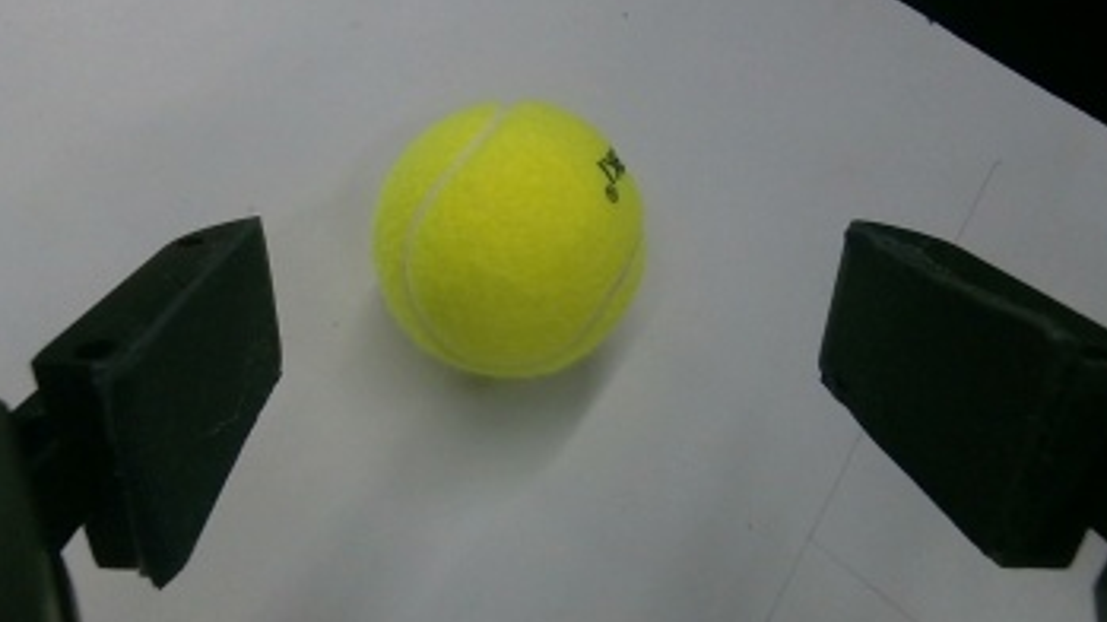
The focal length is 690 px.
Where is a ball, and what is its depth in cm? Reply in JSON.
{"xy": [512, 239], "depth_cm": 14.0}
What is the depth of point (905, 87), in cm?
28.0
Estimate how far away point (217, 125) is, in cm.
21.1
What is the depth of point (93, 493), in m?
0.070
